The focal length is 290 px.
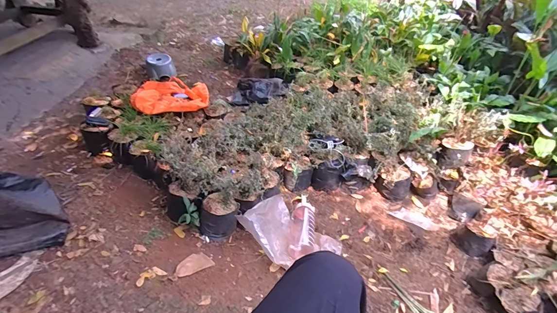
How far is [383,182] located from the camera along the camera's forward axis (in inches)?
55.76

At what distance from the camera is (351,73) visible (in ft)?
6.965

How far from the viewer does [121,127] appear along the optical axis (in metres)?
1.440

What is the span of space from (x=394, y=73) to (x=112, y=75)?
6.978 ft

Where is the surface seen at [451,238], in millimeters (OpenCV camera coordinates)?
(781, 369, 1301)

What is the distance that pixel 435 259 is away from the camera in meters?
1.250

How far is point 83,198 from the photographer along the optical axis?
3.945ft

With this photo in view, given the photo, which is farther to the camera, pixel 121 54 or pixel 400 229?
pixel 121 54

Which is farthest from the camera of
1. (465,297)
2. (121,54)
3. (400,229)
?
(121,54)

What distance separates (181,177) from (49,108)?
1.371m

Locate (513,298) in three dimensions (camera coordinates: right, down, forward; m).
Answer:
(0.785, 0.476, 0.967)

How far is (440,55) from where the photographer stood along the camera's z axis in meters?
2.075

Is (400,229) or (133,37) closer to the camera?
(400,229)

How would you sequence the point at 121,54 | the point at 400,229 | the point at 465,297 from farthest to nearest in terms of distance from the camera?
the point at 121,54 → the point at 400,229 → the point at 465,297

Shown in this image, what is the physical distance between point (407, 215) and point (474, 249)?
0.311m

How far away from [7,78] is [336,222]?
219.5 centimetres

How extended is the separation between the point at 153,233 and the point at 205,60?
1801 millimetres

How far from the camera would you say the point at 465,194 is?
1.365 metres

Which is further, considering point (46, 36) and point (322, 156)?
point (46, 36)

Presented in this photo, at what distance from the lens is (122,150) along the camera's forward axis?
54.78 inches

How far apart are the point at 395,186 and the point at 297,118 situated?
61.3 centimetres

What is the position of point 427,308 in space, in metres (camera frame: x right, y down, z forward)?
(0.553, 0.564, 1.072)

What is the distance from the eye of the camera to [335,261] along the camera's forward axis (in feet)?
1.576
